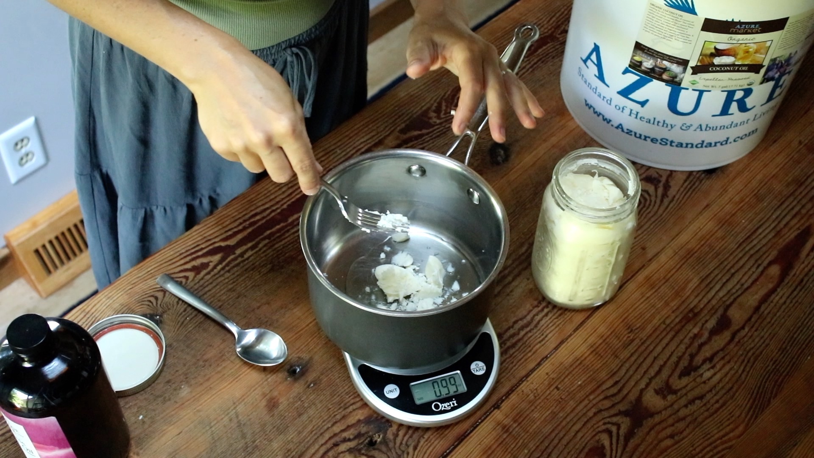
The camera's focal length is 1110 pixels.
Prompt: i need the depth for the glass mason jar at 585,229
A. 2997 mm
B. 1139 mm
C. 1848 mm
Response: B.

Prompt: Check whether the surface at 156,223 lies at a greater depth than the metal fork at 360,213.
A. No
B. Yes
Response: B.

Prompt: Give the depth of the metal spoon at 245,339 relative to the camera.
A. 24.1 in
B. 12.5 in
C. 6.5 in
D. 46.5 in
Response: D.

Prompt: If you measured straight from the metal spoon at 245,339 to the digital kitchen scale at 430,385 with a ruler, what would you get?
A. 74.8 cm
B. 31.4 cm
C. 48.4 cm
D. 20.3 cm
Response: D.

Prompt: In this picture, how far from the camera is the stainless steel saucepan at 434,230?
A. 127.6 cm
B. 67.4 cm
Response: A.

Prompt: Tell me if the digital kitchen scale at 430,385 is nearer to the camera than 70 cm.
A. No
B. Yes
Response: A.

